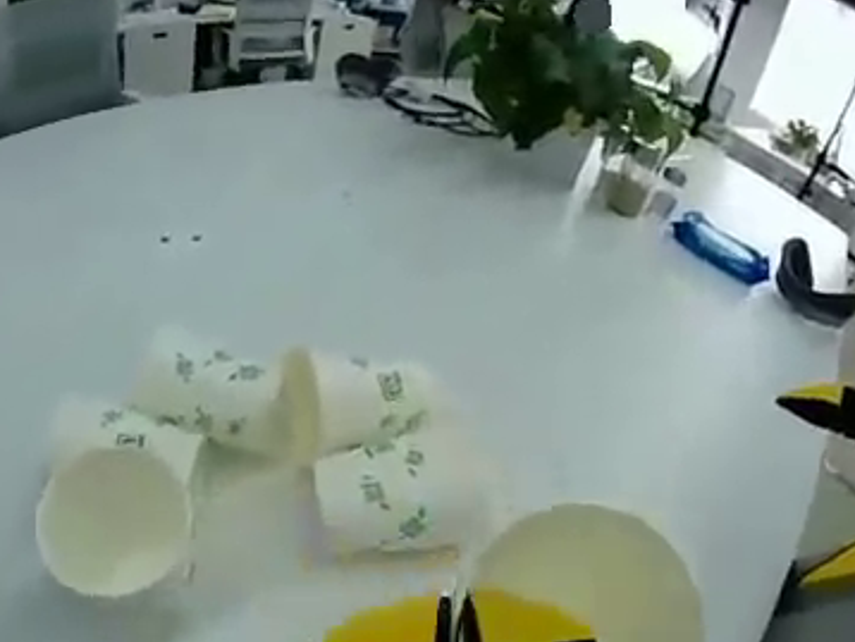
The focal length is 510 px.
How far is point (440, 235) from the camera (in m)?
0.564
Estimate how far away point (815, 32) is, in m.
3.304
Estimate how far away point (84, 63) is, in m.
0.918
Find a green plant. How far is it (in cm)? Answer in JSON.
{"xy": [545, 77], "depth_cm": 61.3}
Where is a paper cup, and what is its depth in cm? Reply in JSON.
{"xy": [345, 404], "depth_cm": 27.4}
